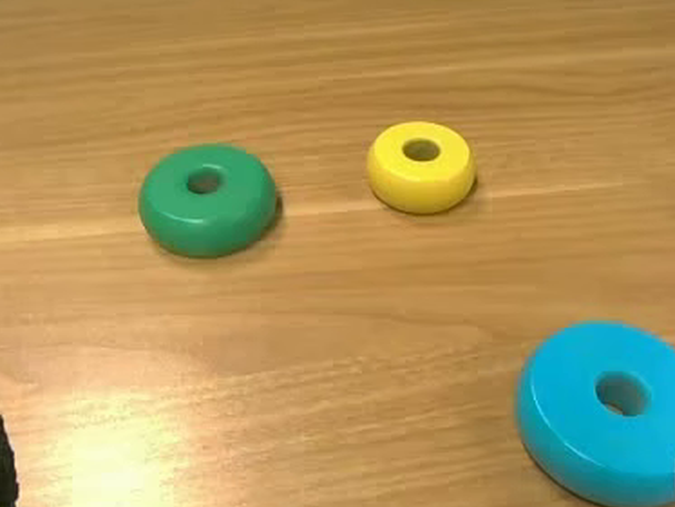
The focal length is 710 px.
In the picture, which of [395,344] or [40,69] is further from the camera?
[40,69]

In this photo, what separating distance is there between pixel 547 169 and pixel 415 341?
123 mm

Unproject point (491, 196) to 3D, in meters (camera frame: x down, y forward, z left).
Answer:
(-0.026, 0.320, -0.070)

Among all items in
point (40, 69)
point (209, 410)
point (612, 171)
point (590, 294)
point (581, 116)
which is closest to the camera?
point (209, 410)

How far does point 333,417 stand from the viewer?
241 millimetres

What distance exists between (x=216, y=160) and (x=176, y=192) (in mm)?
25

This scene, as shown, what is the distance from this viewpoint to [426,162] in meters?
0.306

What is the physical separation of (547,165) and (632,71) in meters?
0.109

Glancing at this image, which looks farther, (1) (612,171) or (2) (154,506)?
(1) (612,171)

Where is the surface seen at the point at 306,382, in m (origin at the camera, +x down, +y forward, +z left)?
(0.045, 0.251, 0.011)

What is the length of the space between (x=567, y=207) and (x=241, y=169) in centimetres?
14.5

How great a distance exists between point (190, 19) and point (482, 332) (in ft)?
0.941

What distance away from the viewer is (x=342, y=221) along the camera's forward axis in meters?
0.309

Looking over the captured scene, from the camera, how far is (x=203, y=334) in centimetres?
26.6

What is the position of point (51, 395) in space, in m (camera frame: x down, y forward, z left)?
(0.049, 0.248, 0.099)

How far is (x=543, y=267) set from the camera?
29.0 centimetres

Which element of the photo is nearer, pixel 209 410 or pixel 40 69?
pixel 209 410

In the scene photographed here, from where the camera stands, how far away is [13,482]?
8.6 cm

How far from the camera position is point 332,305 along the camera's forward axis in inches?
10.88

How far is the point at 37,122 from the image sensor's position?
36.1 centimetres

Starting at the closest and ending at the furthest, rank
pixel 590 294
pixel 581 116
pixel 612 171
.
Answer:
pixel 590 294 → pixel 612 171 → pixel 581 116

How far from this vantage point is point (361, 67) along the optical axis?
39.8cm

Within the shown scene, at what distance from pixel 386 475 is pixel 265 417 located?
0.045 metres
